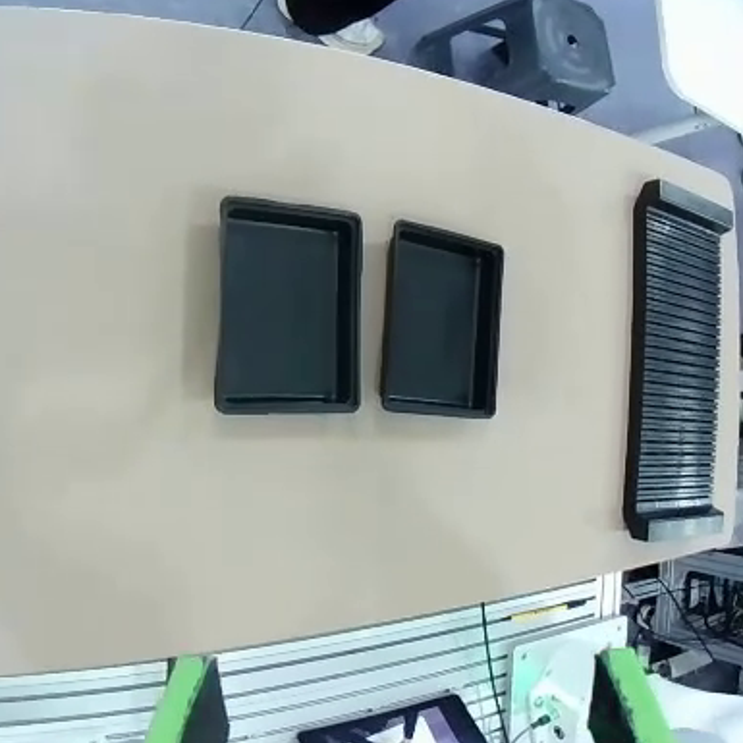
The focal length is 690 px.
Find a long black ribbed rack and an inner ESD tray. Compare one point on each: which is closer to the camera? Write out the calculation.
Long black ribbed rack: pixel (680, 224), depth ≈ 88.6 cm
Inner ESD tray: pixel (288, 296), depth ≈ 63.1 cm
Depths: 63.1 < 88.6
Closer: inner ESD tray
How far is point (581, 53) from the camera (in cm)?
144.0
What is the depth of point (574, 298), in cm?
82.0
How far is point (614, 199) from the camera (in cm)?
84.7
